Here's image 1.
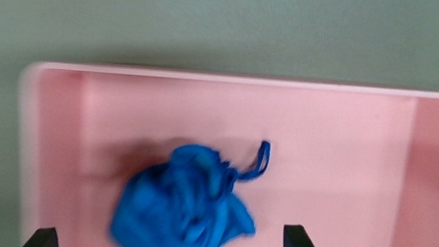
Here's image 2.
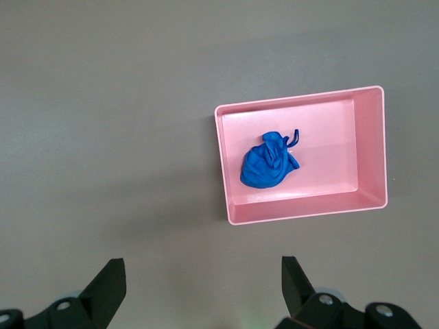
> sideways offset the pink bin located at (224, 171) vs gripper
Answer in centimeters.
Right 2.0 cm.
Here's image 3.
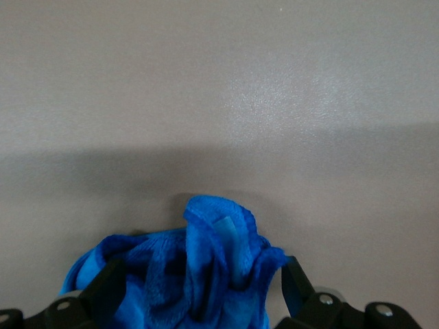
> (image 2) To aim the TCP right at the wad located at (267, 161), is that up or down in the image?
Up.
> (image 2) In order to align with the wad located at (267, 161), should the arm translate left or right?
Right.
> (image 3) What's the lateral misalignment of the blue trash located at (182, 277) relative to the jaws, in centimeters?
Left 1.0 cm.
